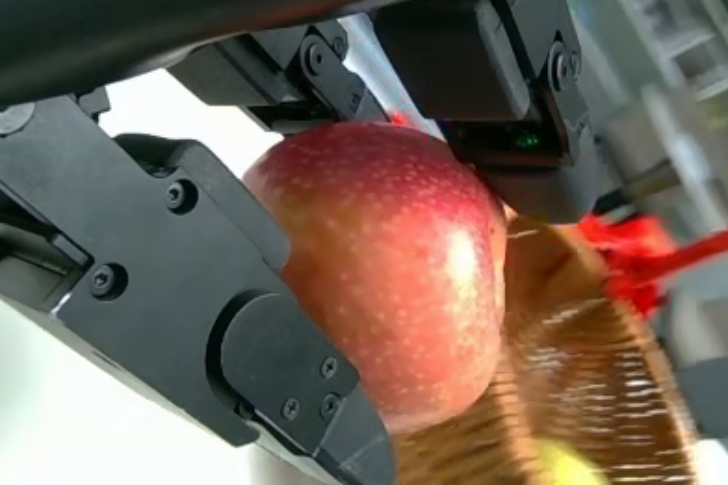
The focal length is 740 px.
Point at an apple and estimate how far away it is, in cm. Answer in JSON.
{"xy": [398, 236], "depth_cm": 13.8}
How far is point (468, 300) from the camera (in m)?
0.144
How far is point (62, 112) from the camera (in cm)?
7.9
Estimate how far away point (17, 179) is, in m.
0.077
